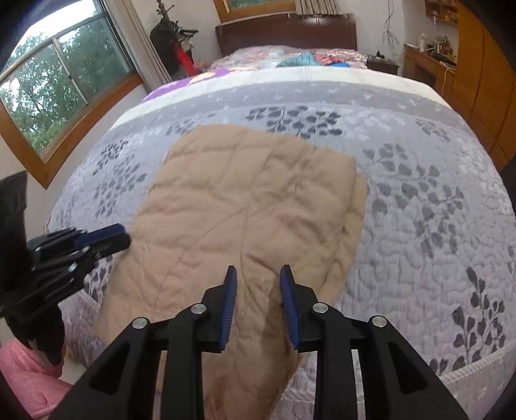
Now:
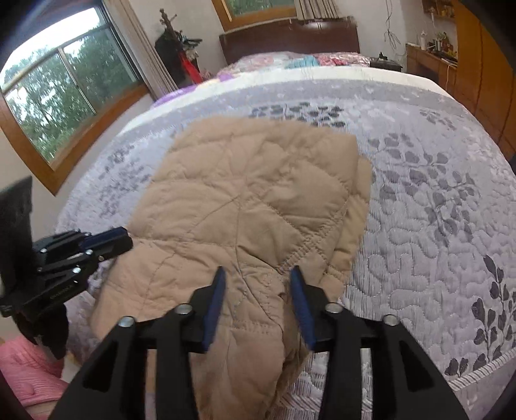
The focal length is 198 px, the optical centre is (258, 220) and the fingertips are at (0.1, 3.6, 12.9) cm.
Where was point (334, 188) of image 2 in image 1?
[334, 206]
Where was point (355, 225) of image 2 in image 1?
[351, 240]
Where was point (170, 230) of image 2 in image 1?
[175, 238]
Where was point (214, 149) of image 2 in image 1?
[220, 160]
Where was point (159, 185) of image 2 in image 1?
[163, 191]
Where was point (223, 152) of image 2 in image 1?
[229, 163]
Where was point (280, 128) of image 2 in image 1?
[284, 144]
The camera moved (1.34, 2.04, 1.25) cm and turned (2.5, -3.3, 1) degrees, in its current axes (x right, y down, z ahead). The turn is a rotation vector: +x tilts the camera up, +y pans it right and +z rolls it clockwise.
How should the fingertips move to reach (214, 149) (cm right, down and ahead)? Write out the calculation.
Same point in image 1: (220, 160)
Lens distortion: too large to triangulate
Depth ≈ 20.0 cm
Right of the camera ≈ -4.7 cm
Down from the camera ≈ -7.6 cm
Offset = (right, down, depth) - fingertips = (-4.7, -7.6, 20.0) - (0.1, 3.6, 12.9) = (-4.8, -11.2, 7.1) cm
Is that point where the fingertips would close? no
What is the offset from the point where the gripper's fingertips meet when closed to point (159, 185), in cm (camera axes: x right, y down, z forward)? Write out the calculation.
Same point in image 1: (163, 191)
Lens distortion: too large to triangulate
Depth ≈ 20.6 cm
Right of the camera ≈ -11.4 cm
Down from the camera ≈ -4.0 cm
Offset = (right, down, depth) - fingertips = (-11.4, -4.0, 20.6) - (0.1, 3.6, 12.9) = (-11.5, -7.6, 7.7) cm
Is that point where the fingertips would close? no
